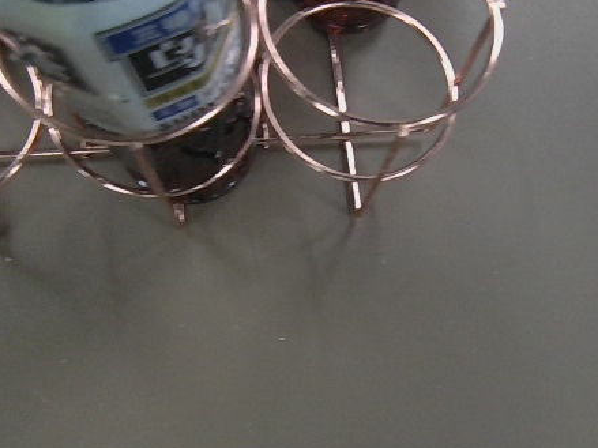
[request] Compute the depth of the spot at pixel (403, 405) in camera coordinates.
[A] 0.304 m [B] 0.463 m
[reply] [A]
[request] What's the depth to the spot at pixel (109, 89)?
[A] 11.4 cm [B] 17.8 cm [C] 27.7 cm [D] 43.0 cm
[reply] [B]
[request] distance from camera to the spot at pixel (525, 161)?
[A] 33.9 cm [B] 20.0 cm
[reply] [A]
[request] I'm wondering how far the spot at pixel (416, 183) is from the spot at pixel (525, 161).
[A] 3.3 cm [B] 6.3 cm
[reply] [B]
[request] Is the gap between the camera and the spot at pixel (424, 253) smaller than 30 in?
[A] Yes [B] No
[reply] [A]
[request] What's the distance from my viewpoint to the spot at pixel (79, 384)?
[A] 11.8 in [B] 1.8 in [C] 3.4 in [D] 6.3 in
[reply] [A]
